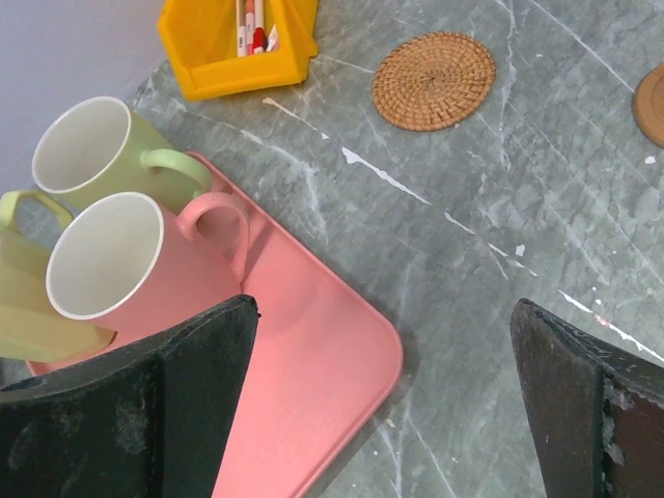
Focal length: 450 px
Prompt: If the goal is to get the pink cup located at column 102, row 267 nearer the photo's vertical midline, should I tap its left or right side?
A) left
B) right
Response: A

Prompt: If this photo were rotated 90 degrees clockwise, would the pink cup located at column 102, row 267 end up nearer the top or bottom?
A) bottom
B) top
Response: B

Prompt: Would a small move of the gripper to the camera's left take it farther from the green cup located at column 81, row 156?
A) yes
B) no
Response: B

